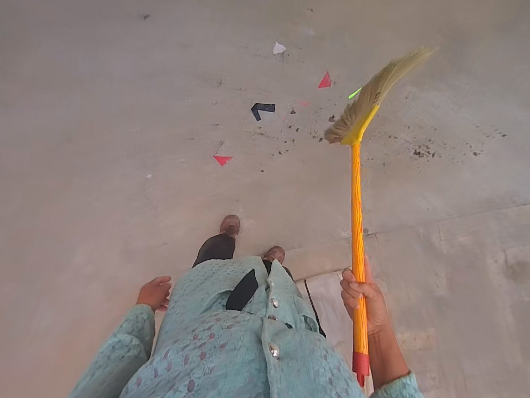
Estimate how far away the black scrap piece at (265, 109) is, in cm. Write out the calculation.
Edges: (250, 109), (275, 109)
Physical size ≈ 12.9 cm
Apparent size = 275 - 250 = 25 px
Focal length ≈ 230 px
Distance = focal length * physical size / apparent size = 230 * 12.9 / 25 = 118.7 cm
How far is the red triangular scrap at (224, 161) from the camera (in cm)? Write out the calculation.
Edges: (213, 156), (232, 157)
Physical size ≈ 9.9 cm
Apparent size = sqrt((232 - 213)^2 + (157 - 156)^2) = 19 px
Distance = focal length * physical size / apparent size = 230 * 9.9 / 19 = 119.8 cm
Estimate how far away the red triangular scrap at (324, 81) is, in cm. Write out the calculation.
Edges: (328, 71), (318, 88)
Physical size ≈ 10.5 cm
Apparent size = sqrt((328 - 318)^2 + (88 - 71)^2) = 20 px
Distance = focal length * physical size / apparent size = 230 * 10.5 / 20 = 120.8 cm
